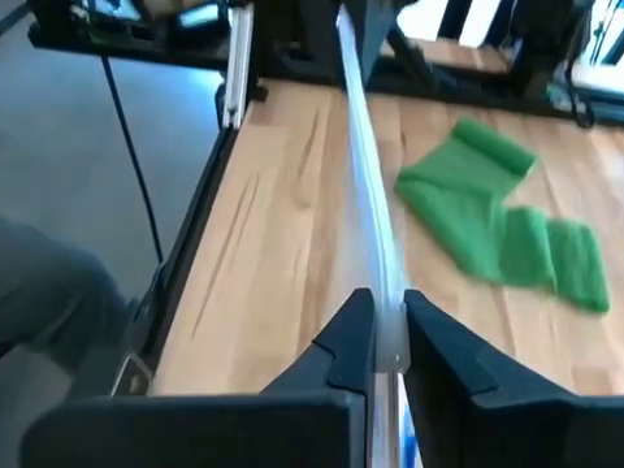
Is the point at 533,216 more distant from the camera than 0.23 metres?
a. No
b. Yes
b

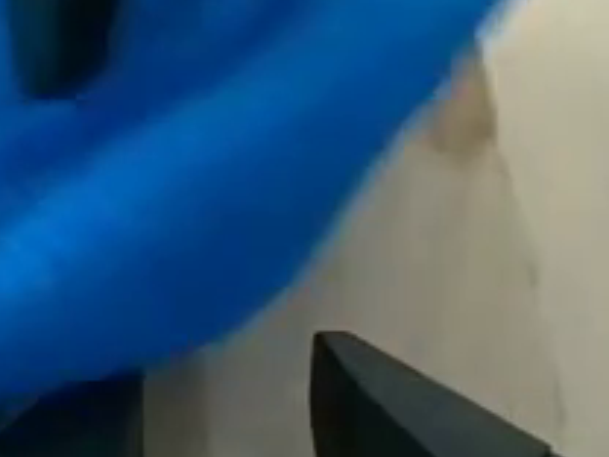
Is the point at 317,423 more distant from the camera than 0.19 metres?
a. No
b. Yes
a

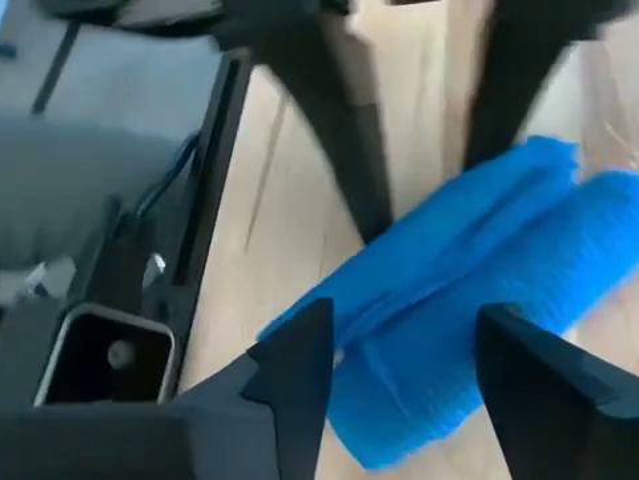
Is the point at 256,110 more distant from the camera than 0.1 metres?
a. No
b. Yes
b

